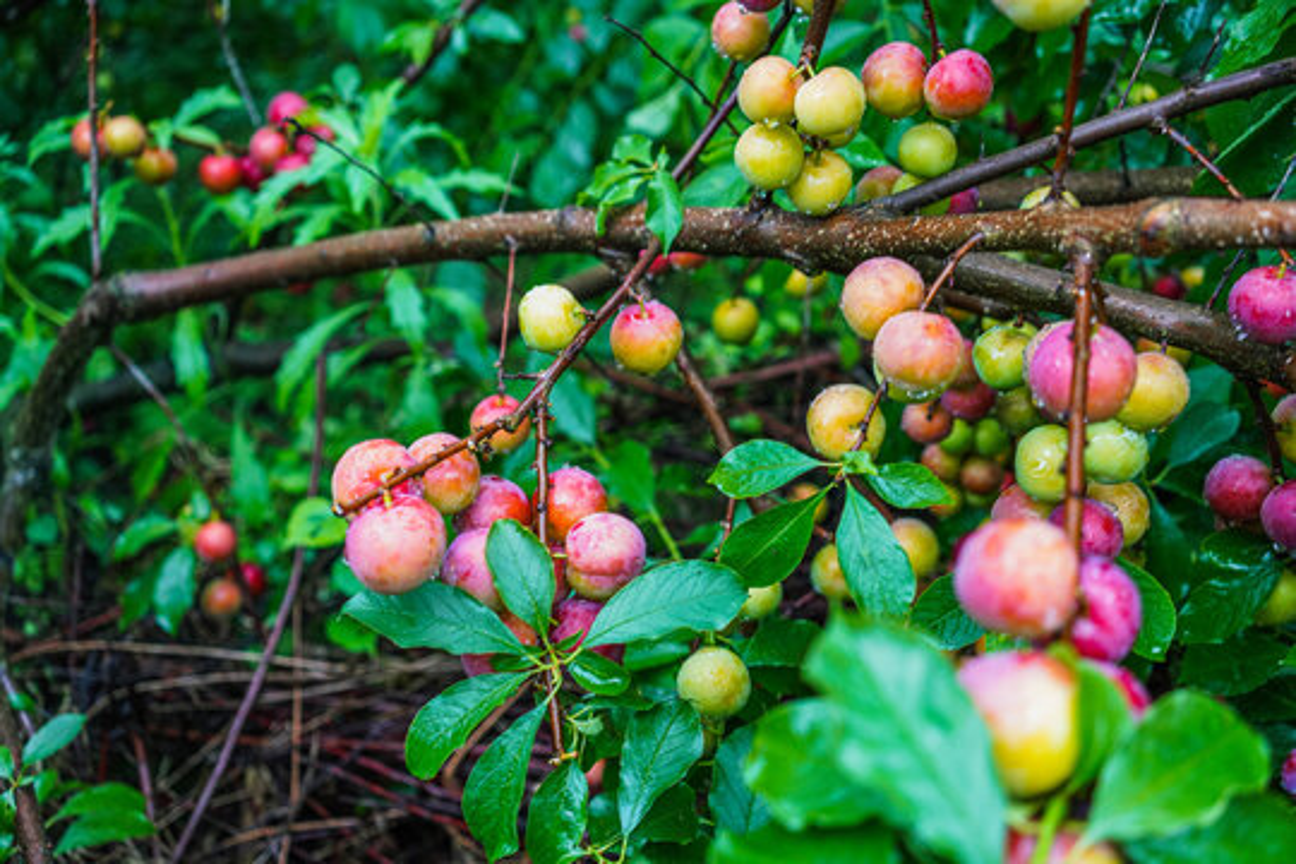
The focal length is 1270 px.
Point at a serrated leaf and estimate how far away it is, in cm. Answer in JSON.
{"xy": [1177, 771], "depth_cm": 30.7}
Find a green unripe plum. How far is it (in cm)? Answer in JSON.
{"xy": [1042, 464], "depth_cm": 43.5}
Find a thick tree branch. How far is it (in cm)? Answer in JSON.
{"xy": [1098, 130], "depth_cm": 48.0}
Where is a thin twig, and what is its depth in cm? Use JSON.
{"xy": [1071, 102], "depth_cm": 41.1}
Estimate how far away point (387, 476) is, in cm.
46.5
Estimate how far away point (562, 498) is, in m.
0.501
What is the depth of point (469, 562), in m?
0.475
